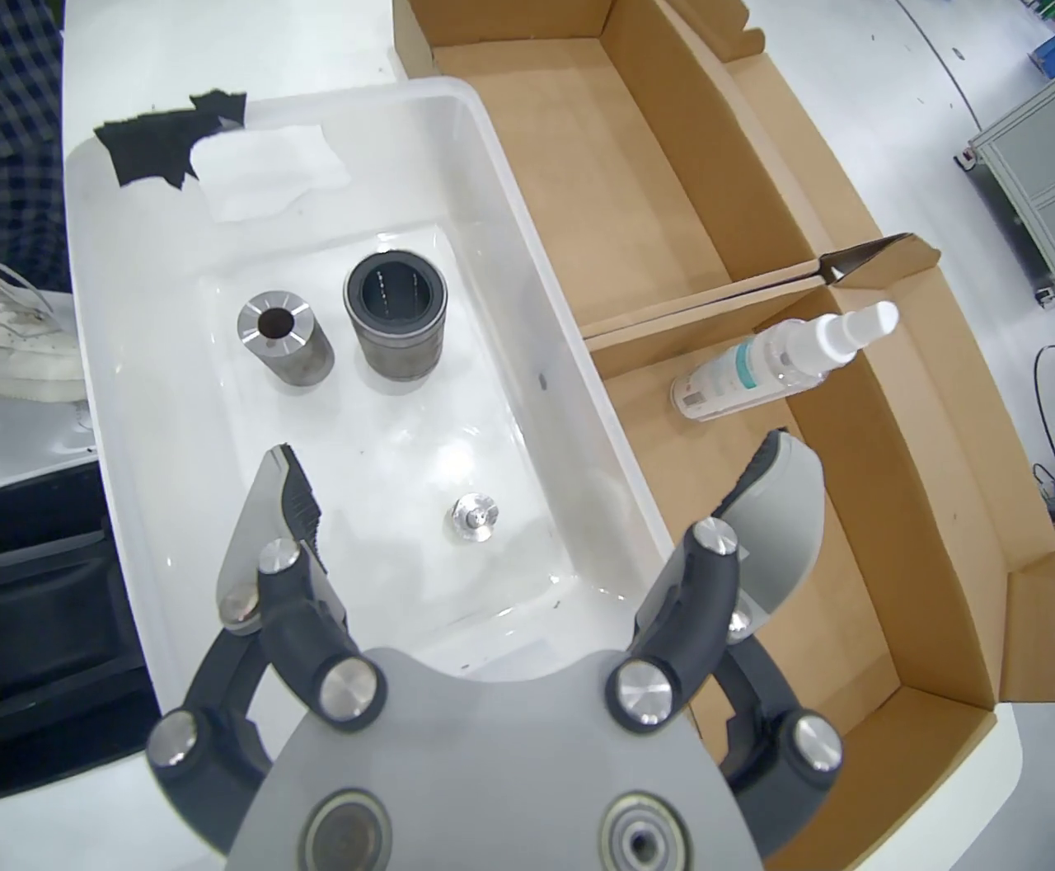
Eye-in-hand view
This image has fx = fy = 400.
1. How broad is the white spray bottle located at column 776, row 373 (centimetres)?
3.9 cm
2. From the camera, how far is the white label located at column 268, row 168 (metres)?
0.202 m
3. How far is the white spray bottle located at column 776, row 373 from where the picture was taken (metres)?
0.206 m
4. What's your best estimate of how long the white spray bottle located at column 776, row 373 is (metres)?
0.138 m
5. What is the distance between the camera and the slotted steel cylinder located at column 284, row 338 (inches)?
7.9 in
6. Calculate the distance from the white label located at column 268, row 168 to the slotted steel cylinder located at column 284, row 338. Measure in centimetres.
9.3 cm
